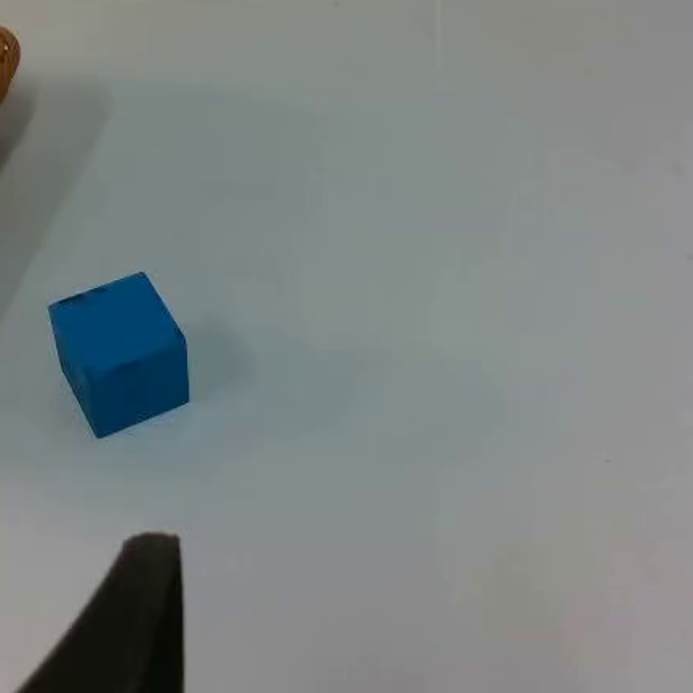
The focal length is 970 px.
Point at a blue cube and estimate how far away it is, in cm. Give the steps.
Pixel: (120, 344)
Edges: (97, 289), (149, 416)
Size in pixels = sqrt((149 - 97)^2 + (416 - 289)^2) = 137 px
Physical size: about 6.6 cm
Distance = focal length * physical size / size in pixels = 970 * 6.6 / 137 = 46.7 cm
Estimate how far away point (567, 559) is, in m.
0.42
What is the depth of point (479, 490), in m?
0.45
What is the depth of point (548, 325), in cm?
50.7
